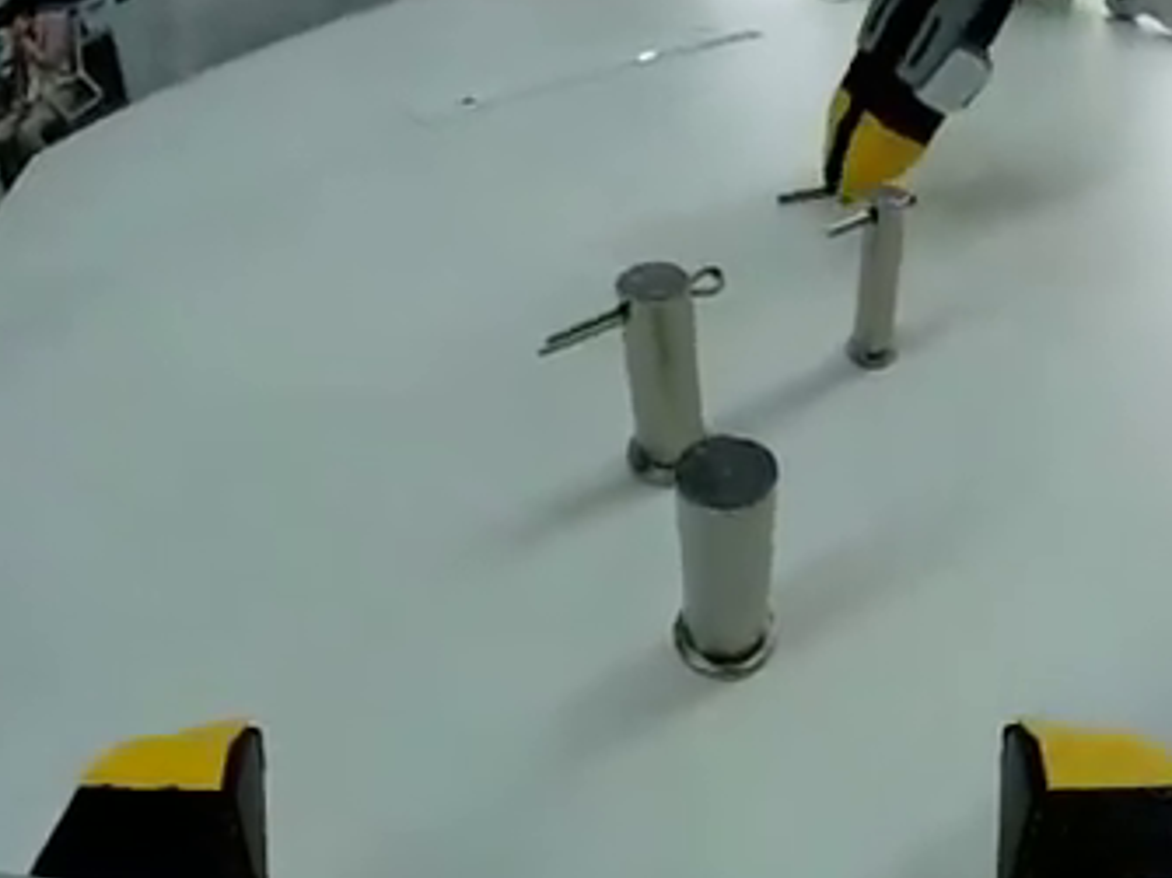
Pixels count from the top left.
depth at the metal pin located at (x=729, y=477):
13.6 cm
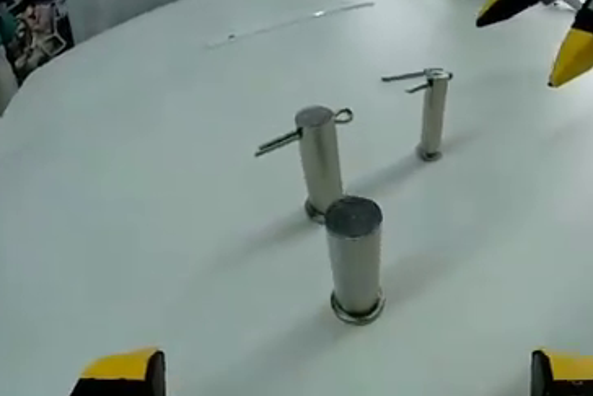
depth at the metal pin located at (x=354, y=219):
11.5 cm
